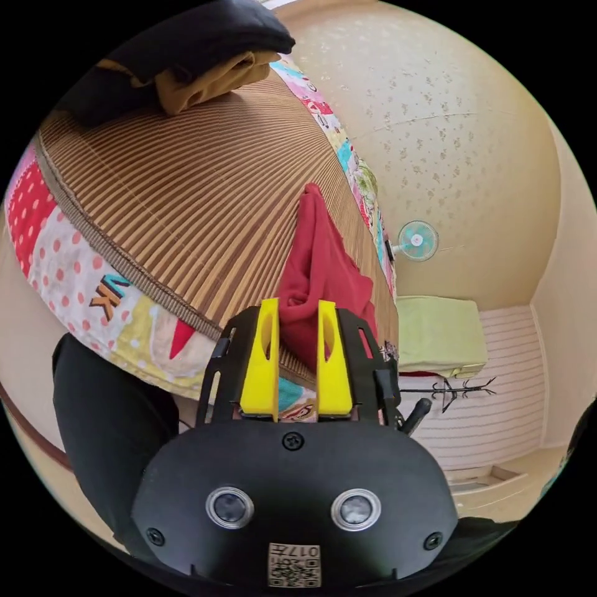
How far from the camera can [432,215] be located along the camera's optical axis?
54.93 inches

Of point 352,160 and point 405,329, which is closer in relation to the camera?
point 352,160

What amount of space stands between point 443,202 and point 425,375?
95.09 inches

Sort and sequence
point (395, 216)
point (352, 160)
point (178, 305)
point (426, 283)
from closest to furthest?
point (178, 305), point (352, 160), point (395, 216), point (426, 283)

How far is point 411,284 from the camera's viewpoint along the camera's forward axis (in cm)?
224.3

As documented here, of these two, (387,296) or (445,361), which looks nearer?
(387,296)

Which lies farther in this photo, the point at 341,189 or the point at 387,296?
the point at 387,296

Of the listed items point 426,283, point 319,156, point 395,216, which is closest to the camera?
point 319,156

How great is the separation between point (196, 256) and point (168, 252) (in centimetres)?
3.1

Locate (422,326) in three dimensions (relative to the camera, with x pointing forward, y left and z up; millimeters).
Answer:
(2148, -1734, -317)

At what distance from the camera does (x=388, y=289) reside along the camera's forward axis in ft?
4.157

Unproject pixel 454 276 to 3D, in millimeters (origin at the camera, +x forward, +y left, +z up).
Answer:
(1866, -2144, 393)

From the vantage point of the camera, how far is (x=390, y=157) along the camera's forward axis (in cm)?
111.3

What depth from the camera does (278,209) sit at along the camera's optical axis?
28.1 cm

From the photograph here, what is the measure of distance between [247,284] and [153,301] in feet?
0.367

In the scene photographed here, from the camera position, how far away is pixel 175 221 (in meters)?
0.135

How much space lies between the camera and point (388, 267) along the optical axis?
1461 millimetres

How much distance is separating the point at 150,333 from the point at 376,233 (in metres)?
1.439

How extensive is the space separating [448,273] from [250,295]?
269.5 centimetres

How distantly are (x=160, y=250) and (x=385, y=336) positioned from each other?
1.124 metres

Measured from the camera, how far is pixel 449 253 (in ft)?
5.396

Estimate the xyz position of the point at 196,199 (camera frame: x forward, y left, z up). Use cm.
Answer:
(15.3, 11.7, 11.7)

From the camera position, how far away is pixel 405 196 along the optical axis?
1354 mm
